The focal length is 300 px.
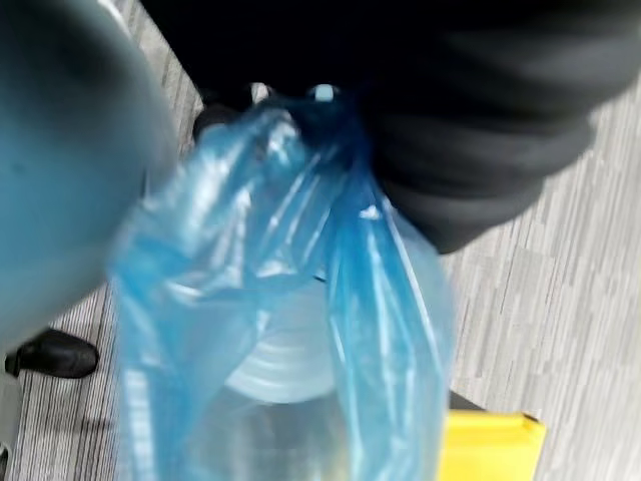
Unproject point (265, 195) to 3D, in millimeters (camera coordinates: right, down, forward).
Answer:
(-15, -13, 71)

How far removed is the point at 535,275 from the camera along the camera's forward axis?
1.150m

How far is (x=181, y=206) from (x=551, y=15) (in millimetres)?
75

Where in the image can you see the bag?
(291,302)

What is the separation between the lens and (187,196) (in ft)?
0.241

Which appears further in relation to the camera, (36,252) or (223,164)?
(36,252)

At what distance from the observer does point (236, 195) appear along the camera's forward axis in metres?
0.072

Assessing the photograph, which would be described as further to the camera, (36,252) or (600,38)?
(36,252)

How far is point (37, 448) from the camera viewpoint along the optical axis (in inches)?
19.65

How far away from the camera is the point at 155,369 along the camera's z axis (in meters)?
0.073

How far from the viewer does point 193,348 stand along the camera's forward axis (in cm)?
7.4

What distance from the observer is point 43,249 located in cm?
13.3

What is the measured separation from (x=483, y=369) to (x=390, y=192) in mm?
1178

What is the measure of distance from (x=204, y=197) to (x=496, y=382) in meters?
1.289

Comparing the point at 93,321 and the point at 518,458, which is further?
the point at 93,321

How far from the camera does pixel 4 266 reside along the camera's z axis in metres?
0.123

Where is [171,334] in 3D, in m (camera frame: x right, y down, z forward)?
(-0.038, 0.020, 0.073)

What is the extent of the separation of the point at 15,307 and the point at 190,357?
0.124 m
